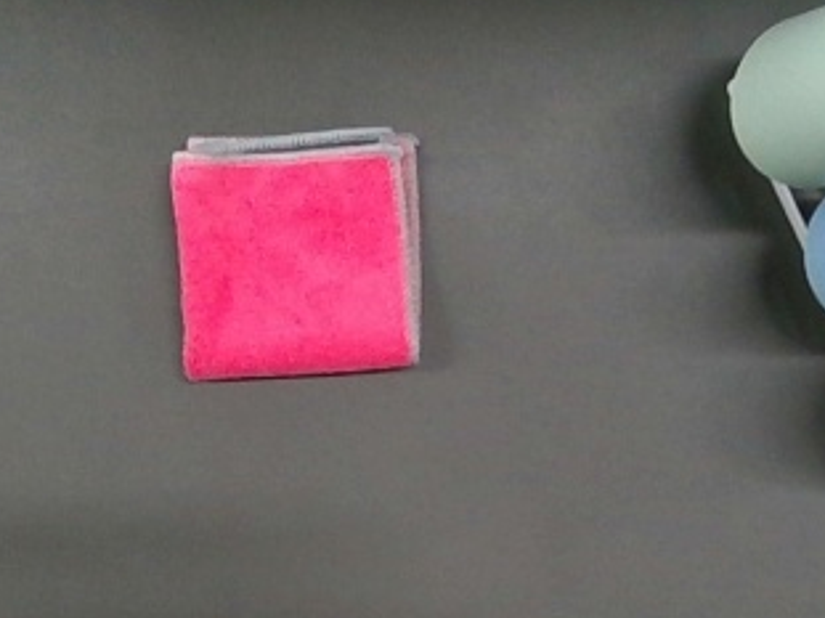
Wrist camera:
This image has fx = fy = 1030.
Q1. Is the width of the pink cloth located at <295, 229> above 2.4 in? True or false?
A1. true

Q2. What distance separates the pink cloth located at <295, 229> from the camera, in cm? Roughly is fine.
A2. 51 cm

